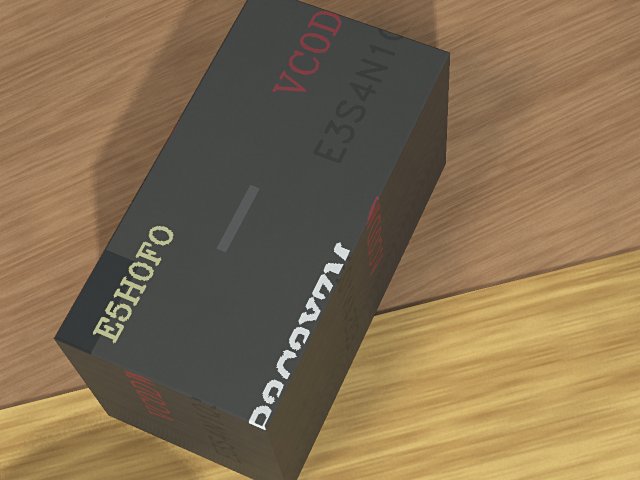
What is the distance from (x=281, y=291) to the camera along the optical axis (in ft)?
1.239

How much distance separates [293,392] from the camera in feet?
1.234

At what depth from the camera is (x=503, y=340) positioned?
44.6 cm

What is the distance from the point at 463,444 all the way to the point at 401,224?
7.6 centimetres

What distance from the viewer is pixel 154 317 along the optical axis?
0.377 m

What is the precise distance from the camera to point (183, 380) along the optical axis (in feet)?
1.207

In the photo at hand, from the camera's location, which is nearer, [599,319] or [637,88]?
[599,319]

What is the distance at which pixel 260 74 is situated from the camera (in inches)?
16.13

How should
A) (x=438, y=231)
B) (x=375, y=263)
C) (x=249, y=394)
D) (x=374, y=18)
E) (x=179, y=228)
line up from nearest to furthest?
(x=249, y=394), (x=179, y=228), (x=375, y=263), (x=438, y=231), (x=374, y=18)

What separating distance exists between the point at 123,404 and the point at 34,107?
0.143 metres

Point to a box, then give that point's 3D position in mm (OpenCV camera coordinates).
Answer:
(264,237), at (-16, -1, 385)

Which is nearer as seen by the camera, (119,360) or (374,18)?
(119,360)

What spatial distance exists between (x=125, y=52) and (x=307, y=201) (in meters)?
0.154

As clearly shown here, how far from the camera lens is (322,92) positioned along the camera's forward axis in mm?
405

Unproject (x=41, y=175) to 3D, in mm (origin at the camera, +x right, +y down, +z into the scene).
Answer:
(-105, -24, 489)

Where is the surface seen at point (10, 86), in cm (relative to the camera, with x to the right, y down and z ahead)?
(-12.1, -6.0, 50.7)

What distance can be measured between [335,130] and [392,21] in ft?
0.402

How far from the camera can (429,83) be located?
404mm
